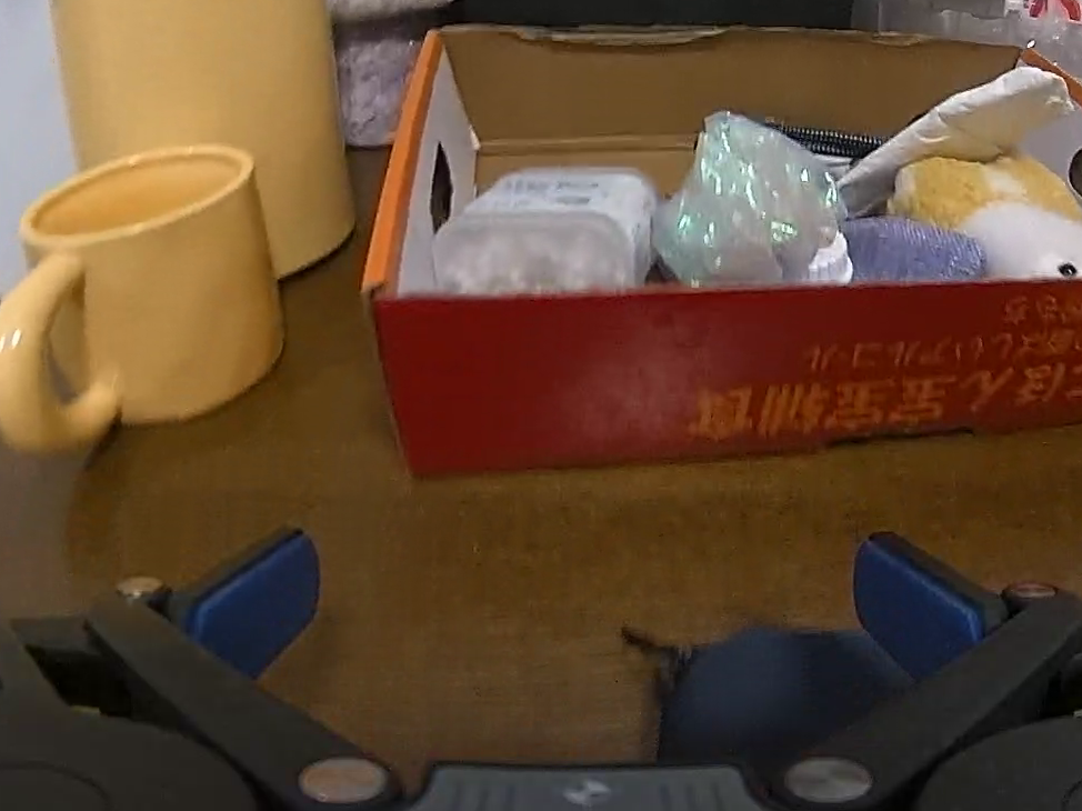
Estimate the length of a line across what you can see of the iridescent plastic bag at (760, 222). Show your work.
True size ≈ 5.0 cm
Endpoints: (685, 181), (815, 253)
Size in the image = √((815 - 685)² + (253 - 181)²) = 149 px
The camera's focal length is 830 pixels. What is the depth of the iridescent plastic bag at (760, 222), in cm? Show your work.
Distance from the camera = focal length · true size / size in the image = 830 · 5.0 / 149 = 27.9 cm
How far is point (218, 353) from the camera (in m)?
0.275
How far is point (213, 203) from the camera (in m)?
0.256
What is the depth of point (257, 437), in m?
0.268
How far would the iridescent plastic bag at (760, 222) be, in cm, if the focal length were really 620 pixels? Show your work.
Distance from the camera = focal length · true size / size in the image = 620 · 5.0 / 149 = 20.8 cm
